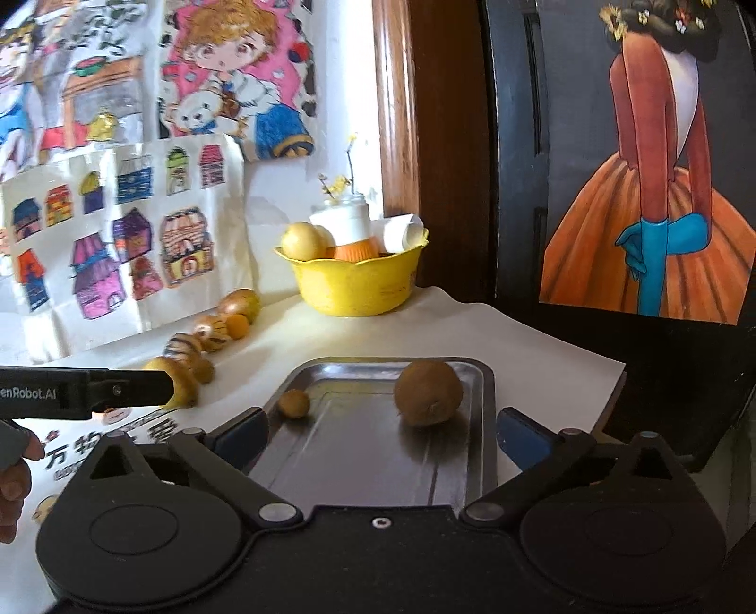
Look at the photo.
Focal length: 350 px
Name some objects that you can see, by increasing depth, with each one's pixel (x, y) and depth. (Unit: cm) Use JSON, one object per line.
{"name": "brown round fruit", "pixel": [427, 393], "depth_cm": 26.1}
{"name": "metal tray", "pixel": [354, 447], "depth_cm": 27.1}
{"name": "brown round fruit", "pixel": [294, 404], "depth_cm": 30.3}
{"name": "yellow round fruit", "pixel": [185, 386], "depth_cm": 30.7}
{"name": "brown round fruit", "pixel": [203, 371], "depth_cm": 35.9}
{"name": "yellow round fruit", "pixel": [301, 241], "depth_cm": 41.5}
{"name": "yellow bowl", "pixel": [333, 287], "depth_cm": 44.0}
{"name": "yellow round fruit", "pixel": [237, 325], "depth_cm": 45.1}
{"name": "yellow round fruit", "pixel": [246, 302], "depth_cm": 47.2}
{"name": "white paper roll", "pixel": [398, 234], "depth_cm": 47.7}

